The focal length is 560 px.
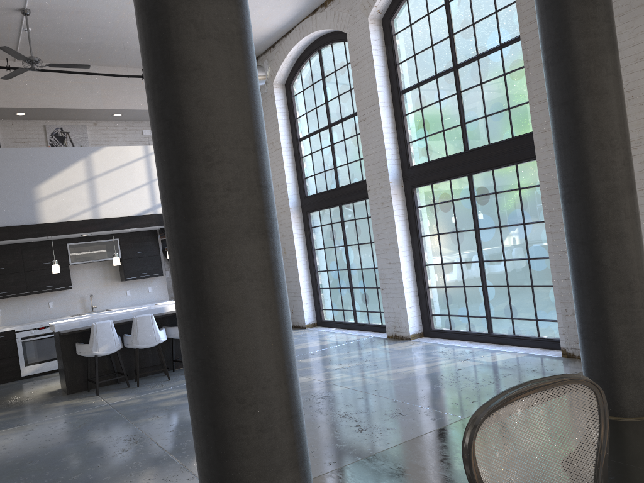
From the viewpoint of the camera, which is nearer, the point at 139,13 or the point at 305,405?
the point at 139,13

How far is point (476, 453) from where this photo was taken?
139 cm

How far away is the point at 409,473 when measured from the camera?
11.9ft

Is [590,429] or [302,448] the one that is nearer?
[590,429]

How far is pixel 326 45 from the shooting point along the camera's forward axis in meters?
9.55

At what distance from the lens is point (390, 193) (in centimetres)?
814

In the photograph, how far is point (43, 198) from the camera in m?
8.05

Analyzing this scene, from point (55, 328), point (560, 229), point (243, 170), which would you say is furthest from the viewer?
point (55, 328)

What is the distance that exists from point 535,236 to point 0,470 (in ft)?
19.4

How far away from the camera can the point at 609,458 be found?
3456mm

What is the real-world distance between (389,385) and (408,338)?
7.98ft

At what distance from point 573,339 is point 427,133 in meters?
3.43

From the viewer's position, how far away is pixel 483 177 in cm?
708

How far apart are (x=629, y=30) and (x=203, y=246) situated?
4697 millimetres

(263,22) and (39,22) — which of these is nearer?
(39,22)

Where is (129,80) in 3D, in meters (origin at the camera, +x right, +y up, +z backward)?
(-3.69, 3.26, -10.69)

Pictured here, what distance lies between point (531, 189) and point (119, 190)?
5959 millimetres

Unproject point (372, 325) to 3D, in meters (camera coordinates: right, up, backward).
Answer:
(0.85, -1.26, -9.33)

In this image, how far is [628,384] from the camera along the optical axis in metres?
4.06

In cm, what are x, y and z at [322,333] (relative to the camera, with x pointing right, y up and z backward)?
(1, -148, -986)

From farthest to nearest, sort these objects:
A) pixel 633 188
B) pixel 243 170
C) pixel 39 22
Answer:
1. pixel 39 22
2. pixel 633 188
3. pixel 243 170

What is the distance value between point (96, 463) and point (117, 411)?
1.69 meters

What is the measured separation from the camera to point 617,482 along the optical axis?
315 centimetres
